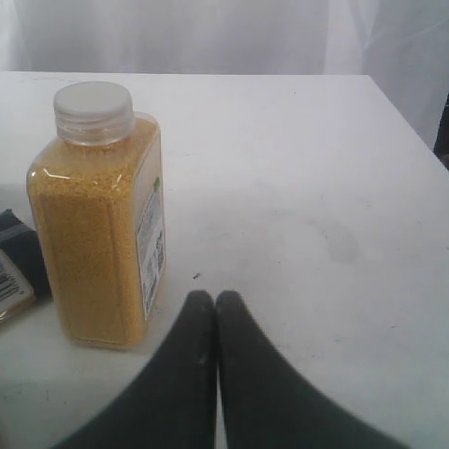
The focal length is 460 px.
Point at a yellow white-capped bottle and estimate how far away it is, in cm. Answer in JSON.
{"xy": [95, 235], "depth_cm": 24.5}
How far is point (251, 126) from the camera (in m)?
0.566
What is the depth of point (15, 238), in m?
0.353
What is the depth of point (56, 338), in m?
0.313
